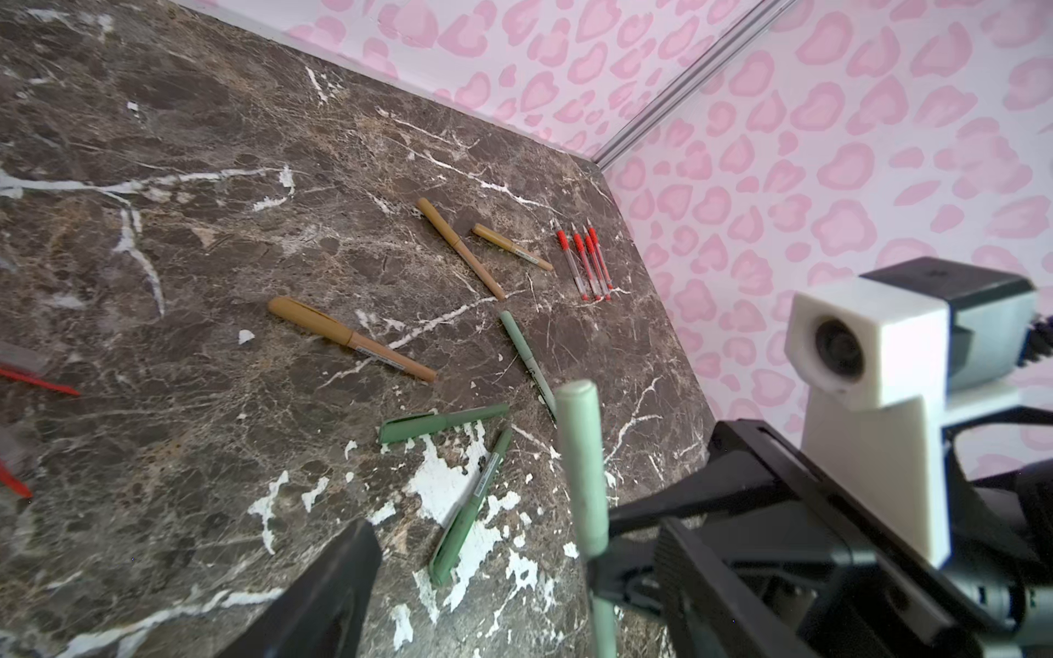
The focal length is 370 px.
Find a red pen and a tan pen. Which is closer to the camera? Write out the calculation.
Red pen: at (579, 243), depth ≈ 61.9 cm
Tan pen: at (305, 316), depth ≈ 27.5 cm
Depths: 27.5 < 61.9
Closer to the camera: tan pen
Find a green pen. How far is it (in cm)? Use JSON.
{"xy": [447, 551], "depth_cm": 27.9}
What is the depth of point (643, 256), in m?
0.860
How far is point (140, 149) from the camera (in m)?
0.254
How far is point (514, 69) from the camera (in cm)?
56.4
